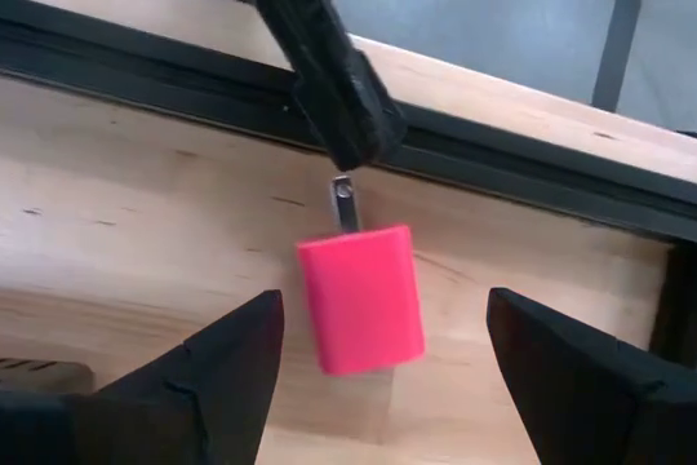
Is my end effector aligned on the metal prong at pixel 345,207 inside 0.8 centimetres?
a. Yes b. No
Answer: b
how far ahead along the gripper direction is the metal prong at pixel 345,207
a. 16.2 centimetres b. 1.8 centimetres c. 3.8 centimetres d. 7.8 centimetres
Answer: c
